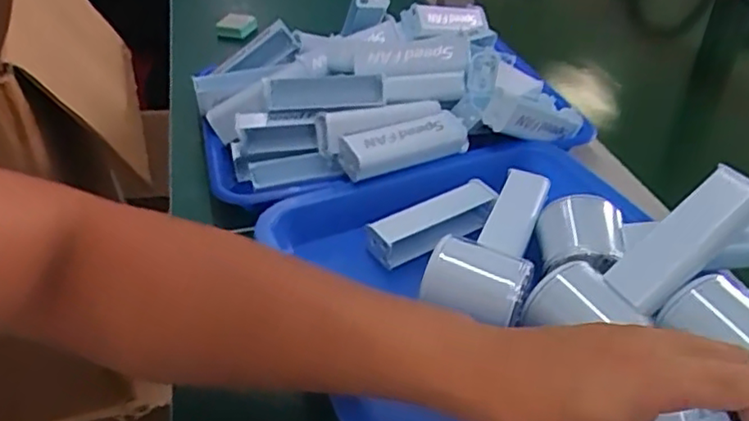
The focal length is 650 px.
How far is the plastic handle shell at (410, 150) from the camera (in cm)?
50.7
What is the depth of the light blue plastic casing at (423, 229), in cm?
47.6
